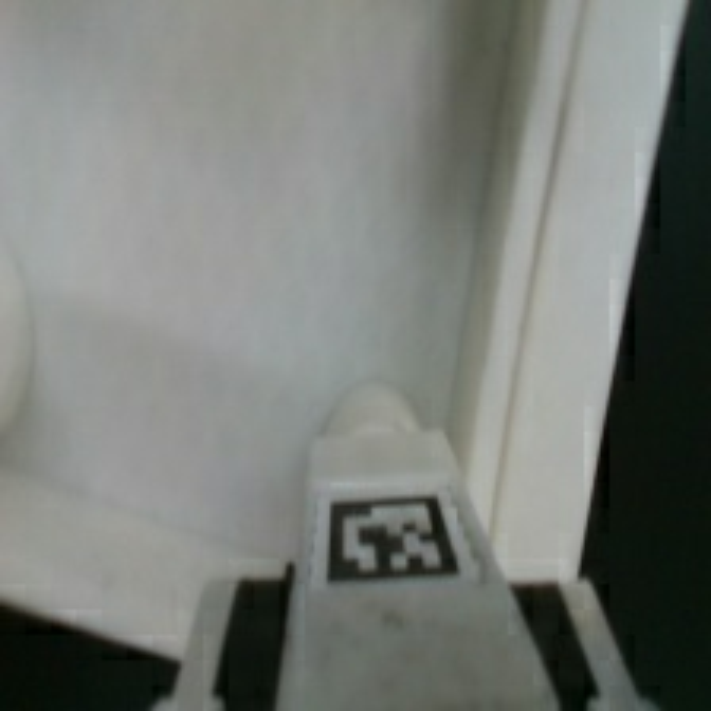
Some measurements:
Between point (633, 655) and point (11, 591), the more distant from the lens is point (633, 655).
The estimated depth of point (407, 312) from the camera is 6 inches.
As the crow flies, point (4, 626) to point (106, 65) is 4 inches.
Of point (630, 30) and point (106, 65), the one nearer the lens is point (630, 30).
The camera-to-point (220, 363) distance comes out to 6 inches.
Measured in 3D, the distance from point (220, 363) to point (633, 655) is 5 inches.
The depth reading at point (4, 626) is 6 inches.
